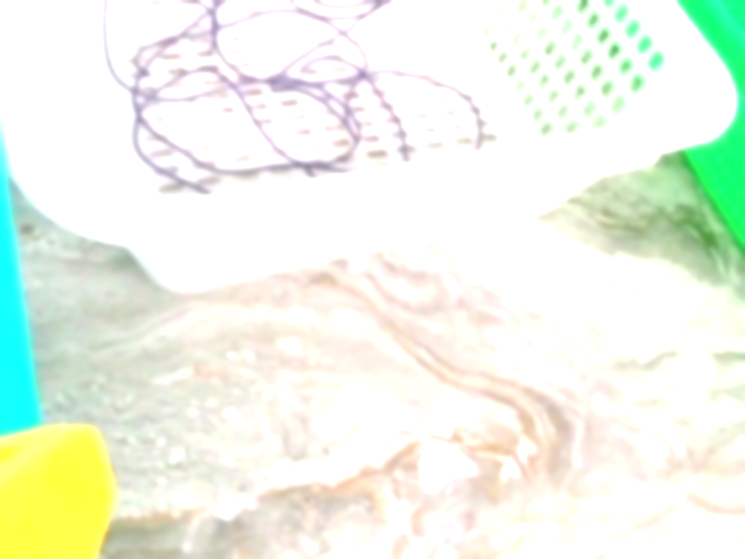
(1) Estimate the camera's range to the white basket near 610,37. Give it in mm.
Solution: 349
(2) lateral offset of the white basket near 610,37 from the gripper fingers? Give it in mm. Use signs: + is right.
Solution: +63
